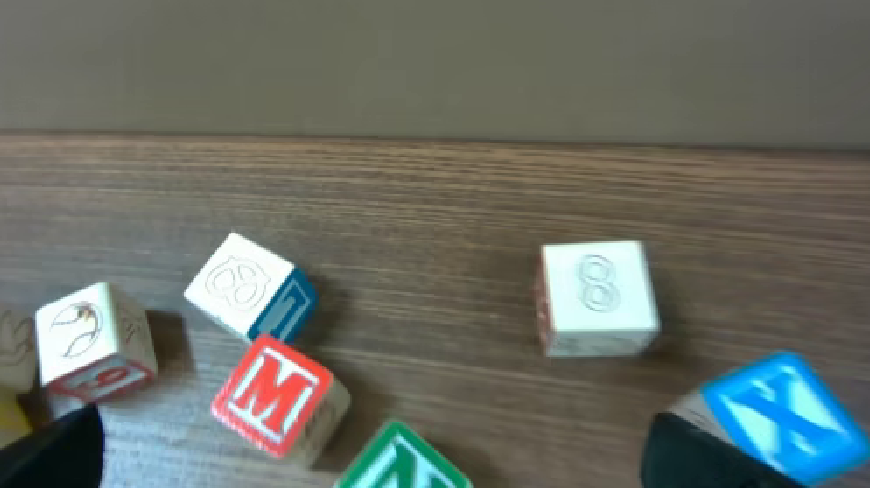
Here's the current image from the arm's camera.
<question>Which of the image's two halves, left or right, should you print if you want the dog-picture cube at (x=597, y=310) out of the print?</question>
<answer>left</answer>
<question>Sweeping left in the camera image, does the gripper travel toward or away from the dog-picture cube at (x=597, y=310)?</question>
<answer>away from</answer>
